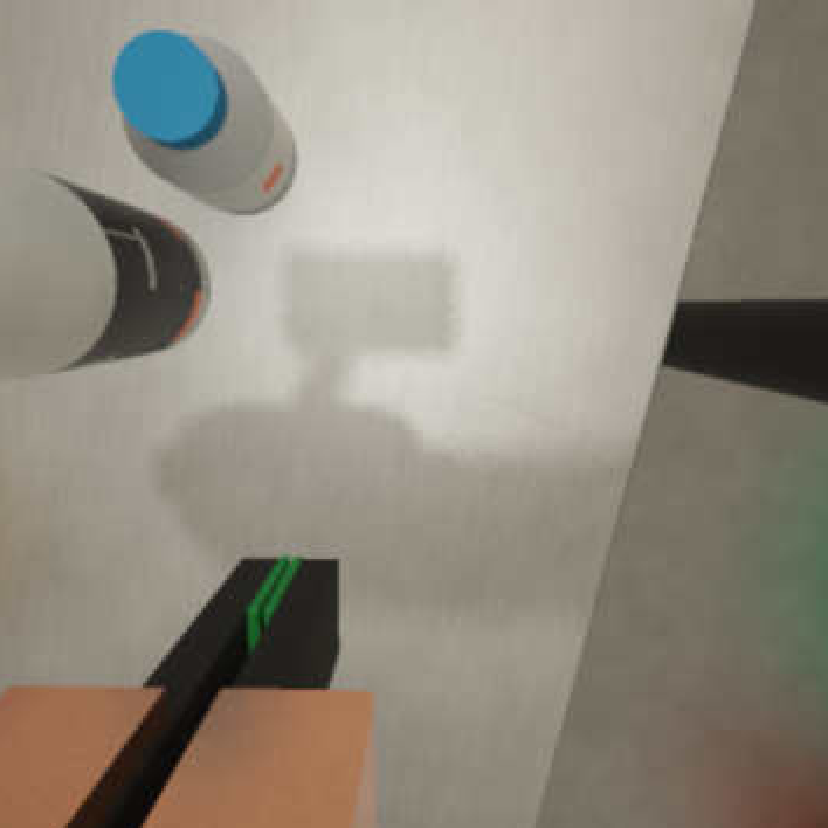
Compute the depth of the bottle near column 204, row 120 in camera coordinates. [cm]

Around 20.5 cm

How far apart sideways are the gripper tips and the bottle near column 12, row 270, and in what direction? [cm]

7.7 cm left

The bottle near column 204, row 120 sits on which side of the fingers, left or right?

Left

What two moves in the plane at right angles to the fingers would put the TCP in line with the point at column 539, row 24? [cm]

6.9 cm right, then 17.1 cm up

